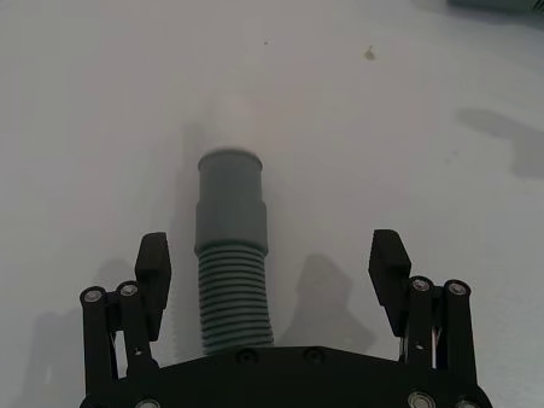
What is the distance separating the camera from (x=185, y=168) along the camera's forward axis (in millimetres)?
187

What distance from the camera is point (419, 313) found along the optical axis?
0.138m

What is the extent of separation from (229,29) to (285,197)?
9.0 cm

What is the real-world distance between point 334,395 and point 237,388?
0.069 feet

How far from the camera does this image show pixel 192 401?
0.102 m

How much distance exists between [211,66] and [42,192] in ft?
0.290

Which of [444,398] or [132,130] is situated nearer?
[444,398]

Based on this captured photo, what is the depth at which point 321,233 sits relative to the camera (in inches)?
7.02

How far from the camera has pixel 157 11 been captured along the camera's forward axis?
0.721 feet

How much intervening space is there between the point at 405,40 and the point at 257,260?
14.0cm

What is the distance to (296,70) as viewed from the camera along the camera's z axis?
211mm

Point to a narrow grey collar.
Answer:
(230,203)

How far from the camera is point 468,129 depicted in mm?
206

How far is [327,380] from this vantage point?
4.17 inches

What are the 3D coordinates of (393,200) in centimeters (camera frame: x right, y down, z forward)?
(4.7, -0.1, 18.8)

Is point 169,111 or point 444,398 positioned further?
point 169,111

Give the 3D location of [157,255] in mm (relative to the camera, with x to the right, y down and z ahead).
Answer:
(-37, 17, 154)
